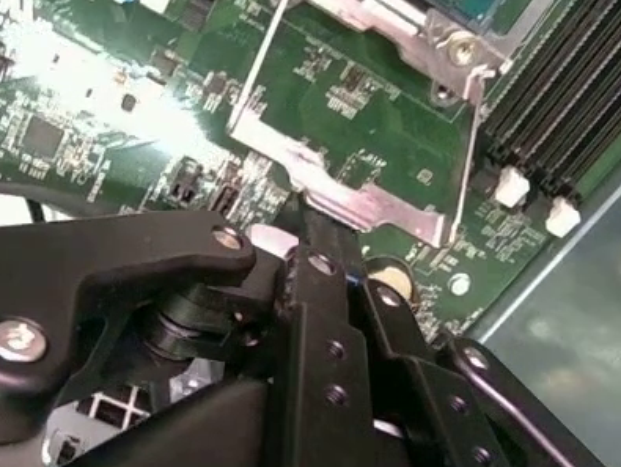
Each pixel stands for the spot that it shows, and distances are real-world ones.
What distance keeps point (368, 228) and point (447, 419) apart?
0.115m

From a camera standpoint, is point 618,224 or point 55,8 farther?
point 618,224

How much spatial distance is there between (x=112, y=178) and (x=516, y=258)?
0.142m

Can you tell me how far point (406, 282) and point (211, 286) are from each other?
11.6 centimetres

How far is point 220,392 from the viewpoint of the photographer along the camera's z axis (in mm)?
86

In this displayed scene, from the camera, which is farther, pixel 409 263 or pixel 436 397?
pixel 409 263

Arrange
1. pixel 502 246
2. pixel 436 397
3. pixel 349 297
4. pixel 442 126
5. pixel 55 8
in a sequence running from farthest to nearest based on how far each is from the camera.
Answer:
pixel 502 246 → pixel 442 126 → pixel 55 8 → pixel 349 297 → pixel 436 397

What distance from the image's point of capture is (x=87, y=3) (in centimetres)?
17.6

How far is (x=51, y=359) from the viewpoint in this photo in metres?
0.070

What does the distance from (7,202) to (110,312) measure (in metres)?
0.146

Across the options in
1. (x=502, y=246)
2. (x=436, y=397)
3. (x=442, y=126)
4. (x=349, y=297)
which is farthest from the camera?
(x=502, y=246)

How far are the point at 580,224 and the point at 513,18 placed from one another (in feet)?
0.240

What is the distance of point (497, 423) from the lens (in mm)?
114

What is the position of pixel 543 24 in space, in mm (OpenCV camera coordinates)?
(67, -60, 185)

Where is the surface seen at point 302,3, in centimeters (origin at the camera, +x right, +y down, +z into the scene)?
(-0.2, -6.6, 18.1)

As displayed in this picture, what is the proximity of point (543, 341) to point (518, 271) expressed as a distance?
0.031 m

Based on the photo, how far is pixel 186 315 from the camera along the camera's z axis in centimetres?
11.6

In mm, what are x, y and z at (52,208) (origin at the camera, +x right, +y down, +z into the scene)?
(-87, -8, 204)

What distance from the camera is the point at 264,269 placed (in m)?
0.131

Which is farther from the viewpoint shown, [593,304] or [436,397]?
[593,304]

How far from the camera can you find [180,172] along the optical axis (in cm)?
20.1

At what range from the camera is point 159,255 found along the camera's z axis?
0.101 metres

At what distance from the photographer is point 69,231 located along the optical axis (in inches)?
3.72
